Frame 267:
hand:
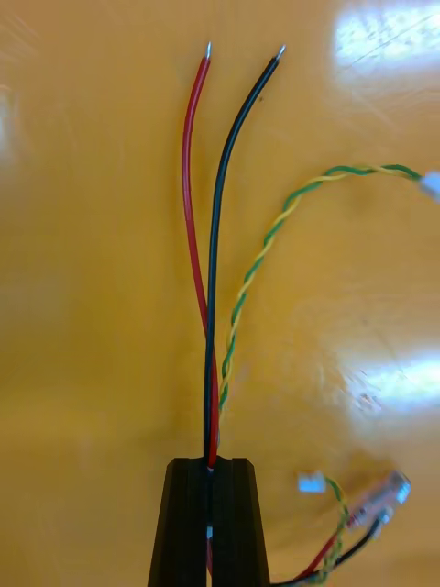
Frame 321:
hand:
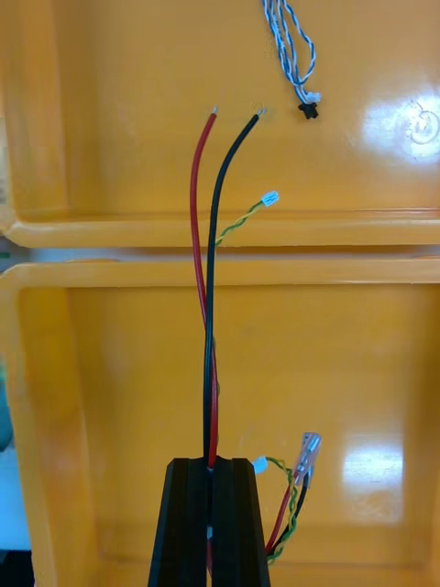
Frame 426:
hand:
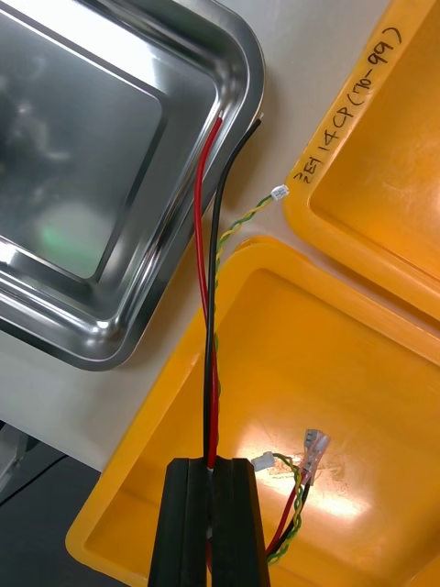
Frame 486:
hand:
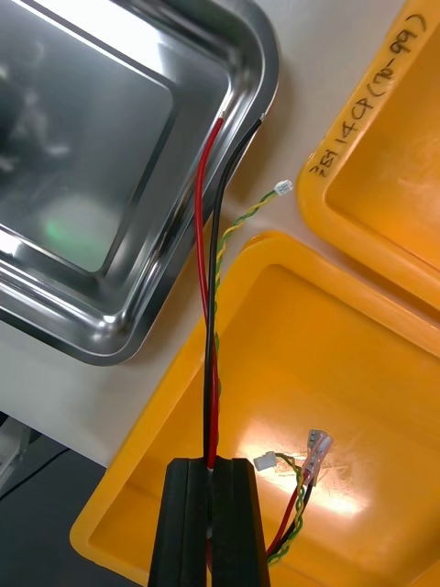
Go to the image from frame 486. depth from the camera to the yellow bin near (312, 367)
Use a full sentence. Seen from the camera, the yellow bin near (312, 367) lies at a depth of 11.4 inches.
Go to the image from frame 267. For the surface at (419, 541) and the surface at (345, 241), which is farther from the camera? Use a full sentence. Comparing the surface at (419, 541) with the surface at (345, 241), the object at greater depth is the surface at (419, 541).
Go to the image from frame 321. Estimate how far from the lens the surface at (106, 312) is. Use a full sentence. Measured from the camera, the surface at (106, 312) is 11.2 inches away.
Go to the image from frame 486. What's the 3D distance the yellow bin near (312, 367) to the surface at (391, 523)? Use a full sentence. The actual distance between the yellow bin near (312, 367) and the surface at (391, 523) is close to 7.3 inches.
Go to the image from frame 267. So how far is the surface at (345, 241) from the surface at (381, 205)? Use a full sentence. The straight-line distance between the surface at (345, 241) and the surface at (381, 205) is 0.5 inches.
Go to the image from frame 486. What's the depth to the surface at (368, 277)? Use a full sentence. Relative to the camera, the surface at (368, 277) sits at a depth of 8.3 inches.
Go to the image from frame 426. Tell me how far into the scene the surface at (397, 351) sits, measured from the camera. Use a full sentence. The depth of the surface at (397, 351) is 11.1 inches.
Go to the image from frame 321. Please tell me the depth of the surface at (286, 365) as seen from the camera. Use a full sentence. The distance between the lens and the surface at (286, 365) is 11.4 inches.
